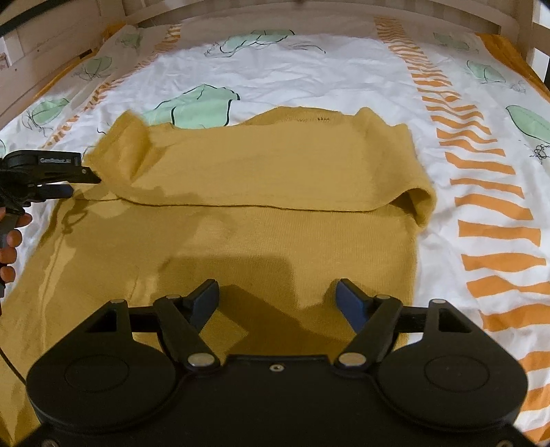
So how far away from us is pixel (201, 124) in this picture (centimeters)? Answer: Looks like 32.6 cm.
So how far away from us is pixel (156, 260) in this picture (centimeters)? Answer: Looks like 18.4 cm.
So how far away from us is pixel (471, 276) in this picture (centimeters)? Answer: Looks like 14.8 cm.
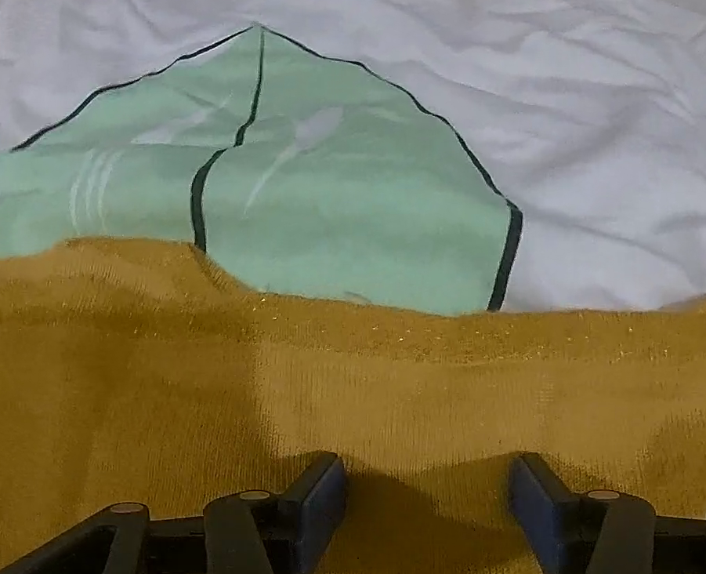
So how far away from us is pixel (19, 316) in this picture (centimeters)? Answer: Looks like 17.6 cm.
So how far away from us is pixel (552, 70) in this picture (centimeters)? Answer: Looks like 26.0 cm.
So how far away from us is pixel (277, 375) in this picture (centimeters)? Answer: Looks like 16.0 cm.
